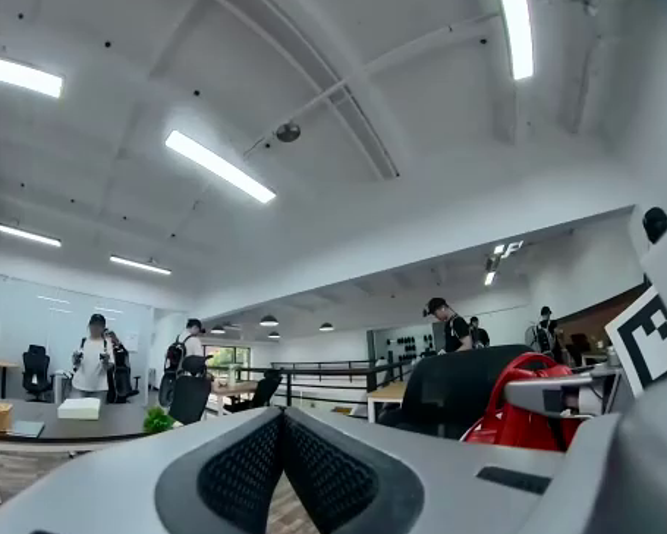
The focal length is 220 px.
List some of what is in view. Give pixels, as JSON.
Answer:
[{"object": "bag", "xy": [528, 418]}]

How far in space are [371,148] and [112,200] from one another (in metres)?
4.232

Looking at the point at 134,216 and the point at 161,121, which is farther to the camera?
the point at 134,216

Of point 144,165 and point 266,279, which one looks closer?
point 144,165

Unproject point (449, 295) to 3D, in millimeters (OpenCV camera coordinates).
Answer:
(3578, 800, 6616)

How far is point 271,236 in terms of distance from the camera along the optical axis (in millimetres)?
4110

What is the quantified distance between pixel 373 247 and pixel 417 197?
33.56 inches

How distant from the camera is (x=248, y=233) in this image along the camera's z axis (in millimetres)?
4413

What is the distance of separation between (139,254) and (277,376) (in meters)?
4.601

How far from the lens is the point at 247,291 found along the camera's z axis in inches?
161.30

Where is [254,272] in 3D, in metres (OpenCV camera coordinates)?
(-1.536, 0.080, 4.129)

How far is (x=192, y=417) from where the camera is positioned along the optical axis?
3.645 ft

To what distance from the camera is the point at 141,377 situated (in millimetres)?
3410

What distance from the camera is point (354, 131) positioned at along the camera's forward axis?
7.809 feet

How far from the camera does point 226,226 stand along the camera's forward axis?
407.8 centimetres

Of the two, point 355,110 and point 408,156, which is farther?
point 408,156

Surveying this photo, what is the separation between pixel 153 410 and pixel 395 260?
2.719m

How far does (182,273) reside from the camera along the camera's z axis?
197.39 inches
